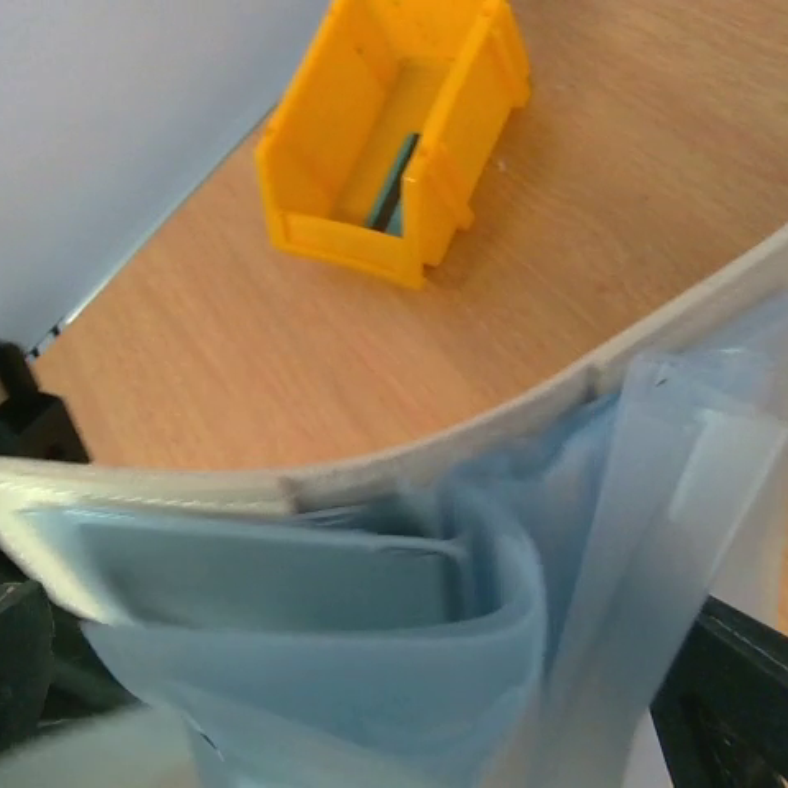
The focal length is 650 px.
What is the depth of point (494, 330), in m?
0.373
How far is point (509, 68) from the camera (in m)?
0.375
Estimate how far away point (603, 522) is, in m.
0.079
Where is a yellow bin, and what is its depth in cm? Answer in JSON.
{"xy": [401, 97], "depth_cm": 45.6}
